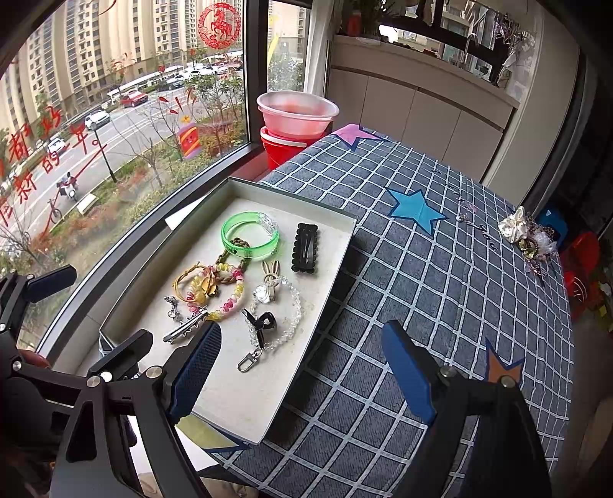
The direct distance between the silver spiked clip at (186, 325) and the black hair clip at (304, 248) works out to 0.170 m.
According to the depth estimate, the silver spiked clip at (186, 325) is 0.222 m from the camera.
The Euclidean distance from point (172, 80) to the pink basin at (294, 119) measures 0.553 m.
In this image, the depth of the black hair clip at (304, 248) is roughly 0.300 m.
